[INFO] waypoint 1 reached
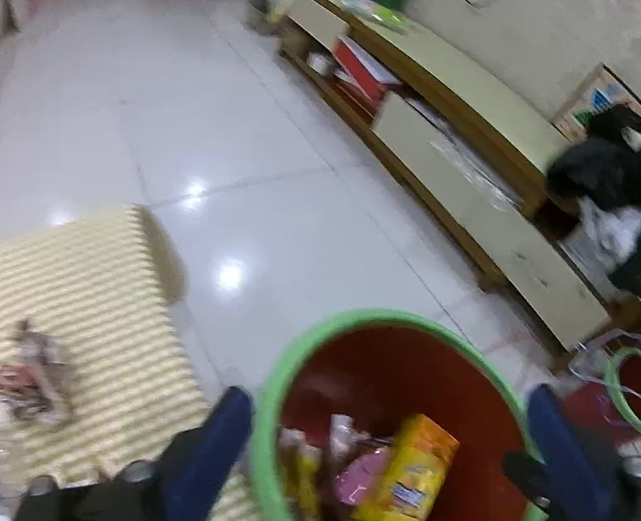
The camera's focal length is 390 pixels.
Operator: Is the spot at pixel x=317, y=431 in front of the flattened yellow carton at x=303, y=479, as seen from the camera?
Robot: No
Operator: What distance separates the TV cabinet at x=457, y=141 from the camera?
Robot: That's 104.7 centimeters.
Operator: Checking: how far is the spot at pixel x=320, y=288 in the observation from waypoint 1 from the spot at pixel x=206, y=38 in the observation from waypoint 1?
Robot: Straight line: 160.6 centimeters.
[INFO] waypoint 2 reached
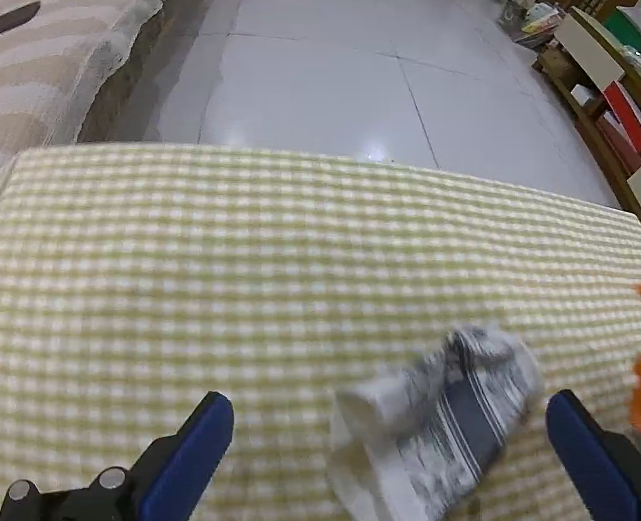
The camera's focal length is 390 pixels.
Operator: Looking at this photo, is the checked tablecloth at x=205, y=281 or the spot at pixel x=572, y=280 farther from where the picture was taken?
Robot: It's the spot at pixel x=572, y=280.
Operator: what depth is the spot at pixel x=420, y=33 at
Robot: 141.3 centimeters, roughly.
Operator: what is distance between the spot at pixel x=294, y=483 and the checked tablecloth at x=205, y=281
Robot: They're about 9.9 centimeters apart.
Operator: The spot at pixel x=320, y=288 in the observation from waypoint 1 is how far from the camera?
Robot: It's about 94.0 centimeters away.
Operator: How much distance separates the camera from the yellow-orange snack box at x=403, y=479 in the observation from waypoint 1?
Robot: 32.6 centimeters.
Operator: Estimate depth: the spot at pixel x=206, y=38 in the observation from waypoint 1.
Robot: Roughly 174.7 centimeters from the viewpoint.
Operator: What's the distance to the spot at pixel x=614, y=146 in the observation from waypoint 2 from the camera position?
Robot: Looks like 112.6 centimeters.
